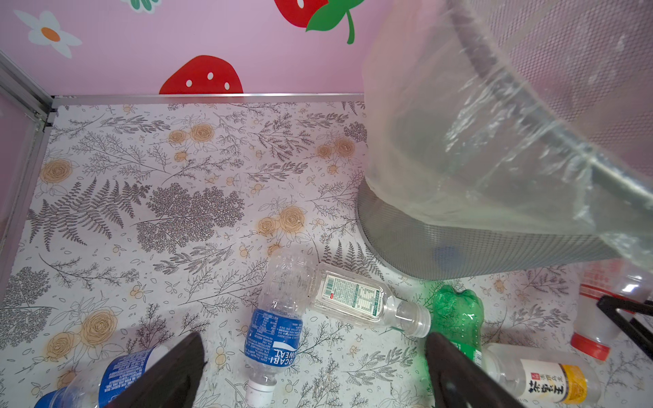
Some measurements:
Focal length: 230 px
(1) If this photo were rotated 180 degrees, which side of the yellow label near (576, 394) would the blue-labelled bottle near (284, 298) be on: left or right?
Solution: Right
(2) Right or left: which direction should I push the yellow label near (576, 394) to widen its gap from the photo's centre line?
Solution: Right
